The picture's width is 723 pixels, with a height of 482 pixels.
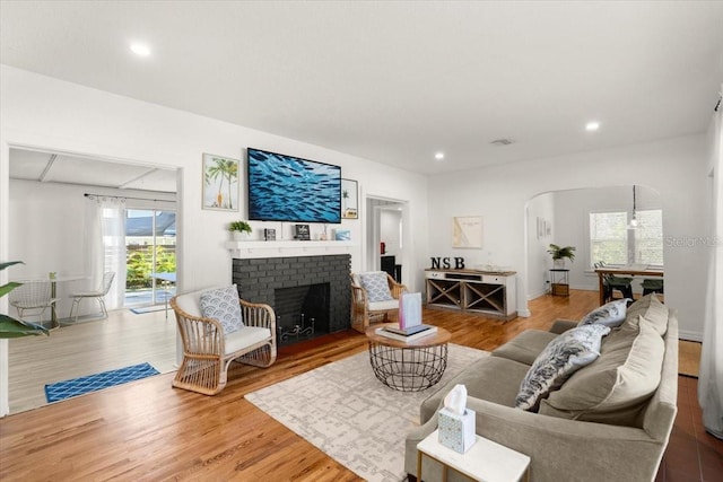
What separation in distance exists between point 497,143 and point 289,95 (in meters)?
2.99

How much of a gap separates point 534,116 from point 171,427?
439cm

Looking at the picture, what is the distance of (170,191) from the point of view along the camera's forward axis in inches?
285

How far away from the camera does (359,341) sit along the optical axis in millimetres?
4445

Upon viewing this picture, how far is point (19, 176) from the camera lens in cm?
550

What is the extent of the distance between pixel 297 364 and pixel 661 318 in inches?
122

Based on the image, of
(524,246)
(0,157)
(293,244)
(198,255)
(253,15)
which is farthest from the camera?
(524,246)

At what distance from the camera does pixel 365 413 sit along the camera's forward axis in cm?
260

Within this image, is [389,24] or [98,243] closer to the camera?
[389,24]

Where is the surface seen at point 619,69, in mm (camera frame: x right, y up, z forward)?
(2017, 1341, 2668)

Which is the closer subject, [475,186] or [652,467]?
[652,467]

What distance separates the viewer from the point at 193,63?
8.42 ft

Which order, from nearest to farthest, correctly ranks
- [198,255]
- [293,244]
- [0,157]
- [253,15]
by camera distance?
[253,15]
[0,157]
[198,255]
[293,244]

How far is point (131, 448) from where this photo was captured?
86.7 inches

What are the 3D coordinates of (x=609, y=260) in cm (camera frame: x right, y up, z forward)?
(627, -49, 864)

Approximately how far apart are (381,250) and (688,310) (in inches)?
214

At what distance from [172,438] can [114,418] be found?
649 millimetres

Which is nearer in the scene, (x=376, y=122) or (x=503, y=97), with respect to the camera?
(x=503, y=97)

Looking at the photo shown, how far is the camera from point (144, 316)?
6035 mm

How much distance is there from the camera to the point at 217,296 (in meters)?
3.38

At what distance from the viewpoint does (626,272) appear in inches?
221

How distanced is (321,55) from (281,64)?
0.34 metres

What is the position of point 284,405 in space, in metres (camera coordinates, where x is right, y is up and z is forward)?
(-0.62, -1.31, 2.72)
